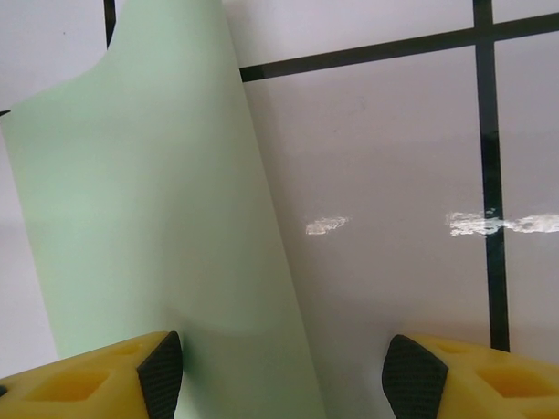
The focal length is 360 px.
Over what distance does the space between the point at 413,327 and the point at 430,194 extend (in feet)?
0.10

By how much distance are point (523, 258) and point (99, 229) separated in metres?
0.11

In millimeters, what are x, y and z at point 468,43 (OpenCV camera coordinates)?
(41, -36, 78)

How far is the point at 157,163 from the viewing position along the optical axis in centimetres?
10.0

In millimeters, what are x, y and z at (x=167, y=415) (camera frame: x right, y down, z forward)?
(-26, 48, 83)

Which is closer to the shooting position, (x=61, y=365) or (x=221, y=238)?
(x=61, y=365)

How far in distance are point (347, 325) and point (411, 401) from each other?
2.2 centimetres

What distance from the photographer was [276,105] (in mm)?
90

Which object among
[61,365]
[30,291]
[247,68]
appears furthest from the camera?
[30,291]

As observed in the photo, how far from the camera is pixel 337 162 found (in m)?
0.09

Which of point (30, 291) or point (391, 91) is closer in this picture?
point (391, 91)

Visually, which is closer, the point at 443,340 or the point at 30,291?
the point at 443,340

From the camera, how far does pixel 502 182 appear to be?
0.08 metres

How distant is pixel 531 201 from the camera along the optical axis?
76 mm

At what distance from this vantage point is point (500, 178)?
0.08 m

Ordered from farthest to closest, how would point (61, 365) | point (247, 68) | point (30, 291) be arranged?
point (30, 291)
point (247, 68)
point (61, 365)

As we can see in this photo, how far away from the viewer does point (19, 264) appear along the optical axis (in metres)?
0.11

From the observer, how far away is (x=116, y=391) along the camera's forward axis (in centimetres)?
6.2

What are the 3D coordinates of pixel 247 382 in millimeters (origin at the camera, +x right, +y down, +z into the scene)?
(-9, 46, 95)

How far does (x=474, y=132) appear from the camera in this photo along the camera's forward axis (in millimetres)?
79

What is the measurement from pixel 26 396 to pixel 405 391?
0.08 meters

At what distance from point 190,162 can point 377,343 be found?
6.6 cm

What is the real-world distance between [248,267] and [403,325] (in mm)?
40
